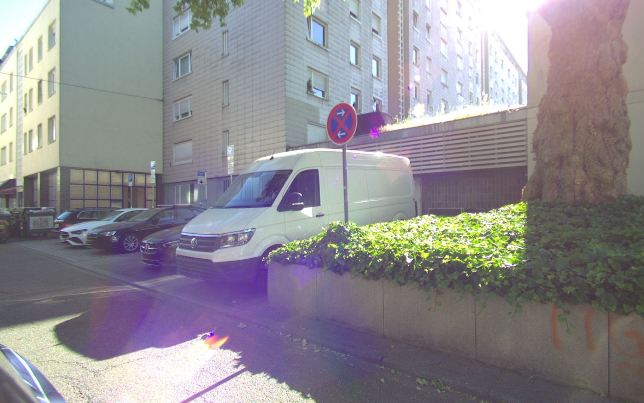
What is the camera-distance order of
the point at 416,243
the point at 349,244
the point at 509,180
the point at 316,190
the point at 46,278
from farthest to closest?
1. the point at 509,180
2. the point at 46,278
3. the point at 316,190
4. the point at 349,244
5. the point at 416,243

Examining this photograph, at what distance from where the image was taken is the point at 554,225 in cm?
447

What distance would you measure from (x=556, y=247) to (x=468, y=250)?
3.84ft

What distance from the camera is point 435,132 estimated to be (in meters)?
12.3

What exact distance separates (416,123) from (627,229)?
31.1 feet

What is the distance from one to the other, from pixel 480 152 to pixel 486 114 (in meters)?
1.17

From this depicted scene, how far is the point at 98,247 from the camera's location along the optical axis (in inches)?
433

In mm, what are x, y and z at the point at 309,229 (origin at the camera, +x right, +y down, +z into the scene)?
(-244, 498, 6547)

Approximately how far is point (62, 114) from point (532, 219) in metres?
23.6

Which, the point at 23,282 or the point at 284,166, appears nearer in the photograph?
the point at 284,166

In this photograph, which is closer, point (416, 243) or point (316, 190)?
point (416, 243)

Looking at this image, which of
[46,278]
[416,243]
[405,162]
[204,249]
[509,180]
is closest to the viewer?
[416,243]

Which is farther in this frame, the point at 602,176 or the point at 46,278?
the point at 46,278

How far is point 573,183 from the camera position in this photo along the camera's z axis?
5.90 meters

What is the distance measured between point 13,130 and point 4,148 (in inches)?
155

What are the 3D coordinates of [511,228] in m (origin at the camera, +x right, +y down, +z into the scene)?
(2.31, 0.31, 4.38)

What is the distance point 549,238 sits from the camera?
4042 millimetres

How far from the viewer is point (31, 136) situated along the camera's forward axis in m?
24.2

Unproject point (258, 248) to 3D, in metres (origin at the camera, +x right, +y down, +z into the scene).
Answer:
(-1.02, 0.73, 5.59)

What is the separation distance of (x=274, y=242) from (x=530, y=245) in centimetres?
365

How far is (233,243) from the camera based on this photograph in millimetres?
5650

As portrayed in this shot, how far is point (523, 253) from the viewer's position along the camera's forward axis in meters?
3.68

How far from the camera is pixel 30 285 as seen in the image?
22.8ft
